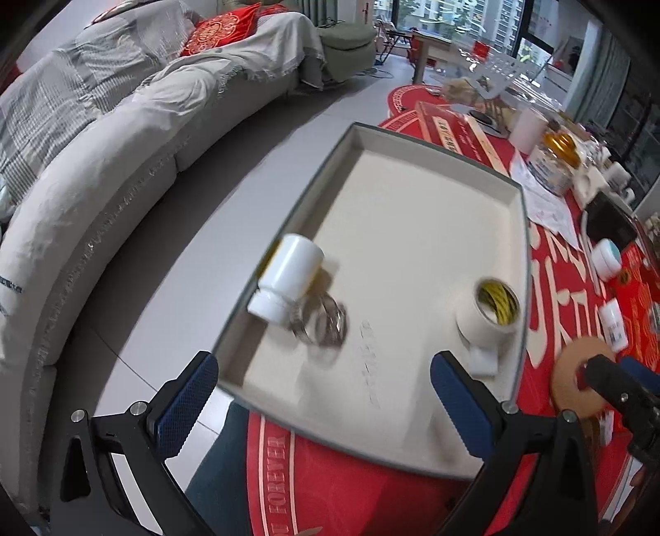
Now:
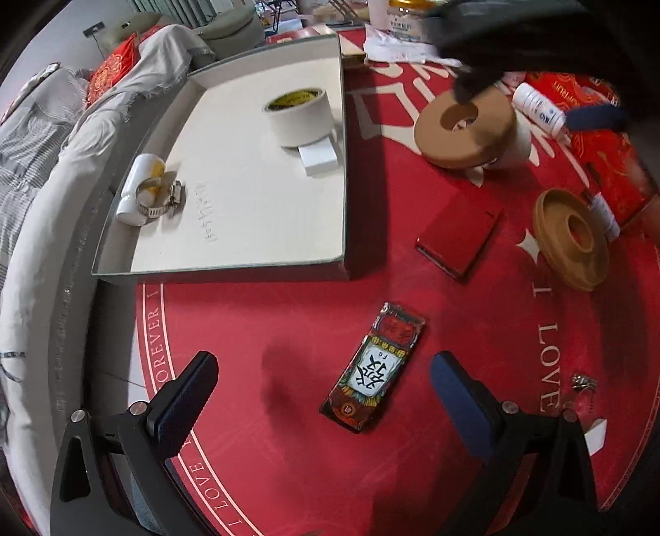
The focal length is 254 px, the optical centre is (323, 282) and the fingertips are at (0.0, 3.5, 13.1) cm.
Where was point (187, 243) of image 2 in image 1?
[344, 393]
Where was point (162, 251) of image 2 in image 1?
[306, 384]
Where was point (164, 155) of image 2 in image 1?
[311, 231]
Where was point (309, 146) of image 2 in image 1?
[483, 350]
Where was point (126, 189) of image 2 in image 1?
[269, 281]
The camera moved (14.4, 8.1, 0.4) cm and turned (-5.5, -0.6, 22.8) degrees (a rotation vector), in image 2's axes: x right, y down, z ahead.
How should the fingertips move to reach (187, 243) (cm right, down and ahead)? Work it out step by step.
Match in image 1: (344, 393)
Lens distortion: too large to triangulate
Estimated depth ~ 16.9 cm
Right of the camera ~ -10.2 cm
Down from the camera ~ -2.9 cm
Offset = (right, down, depth) - fingertips = (-10.2, -2.9, 16.9) - (0.0, 3.5, 13.1) = (-10.2, -6.4, 3.8) cm
If I closed now, would that point be between the fingertips? no
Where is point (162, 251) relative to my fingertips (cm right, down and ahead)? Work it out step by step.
Match in image 1: (306, 384)
Lens distortion: too large to triangulate
Estimated depth ~ 17.3 cm
Right of the camera ~ -12.9 cm
Down from the camera ~ -2.5 cm
Offset = (right, down, depth) - fingertips = (-12.9, -2.5, 17.3) - (0.0, 3.5, 13.1) = (-12.9, -6.0, 4.2) cm
If I closed now, would that point be between the fingertips? no
